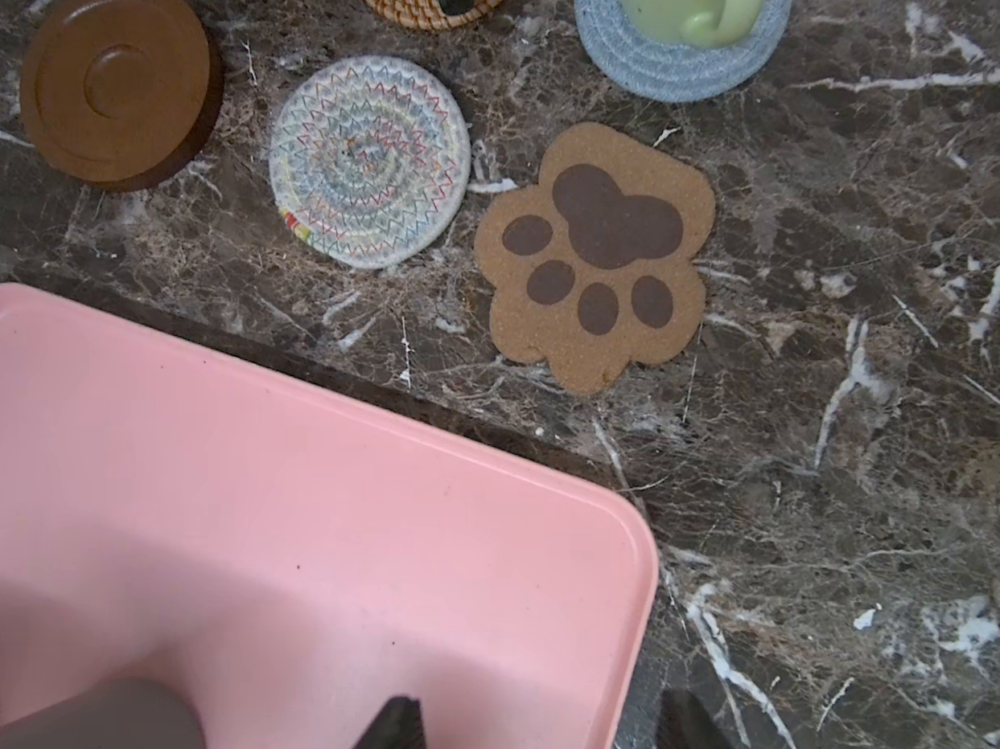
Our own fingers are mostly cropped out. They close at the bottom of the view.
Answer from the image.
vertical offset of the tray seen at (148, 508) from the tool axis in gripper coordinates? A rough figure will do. down: 3 inches
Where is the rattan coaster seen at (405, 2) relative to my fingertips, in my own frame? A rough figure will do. left: 3 inches / up: 6 inches / forward: 11 inches
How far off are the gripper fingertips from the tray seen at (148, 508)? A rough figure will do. 11 inches
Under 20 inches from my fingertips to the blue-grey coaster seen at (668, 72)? yes
